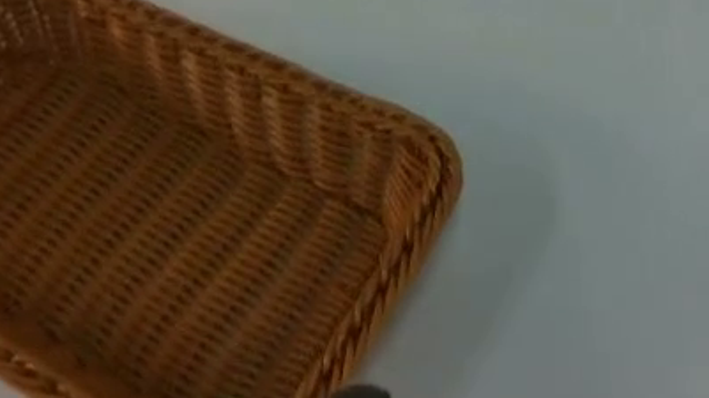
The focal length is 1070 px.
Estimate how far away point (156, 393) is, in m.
0.48
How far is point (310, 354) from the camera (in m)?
0.49
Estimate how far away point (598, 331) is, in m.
0.51
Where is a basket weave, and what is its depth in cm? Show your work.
Pixel: (165, 227)
Endpoints: (18, 388), (215, 34)
Size in the image = sqrt((215 - 18)^2 + (388 - 34)^2) = 405 px
Physical size ≈ 19.2 cm
Depth = focal length * physical size / size in the image = 1070 * 19.2 / 405 = 50.7 cm
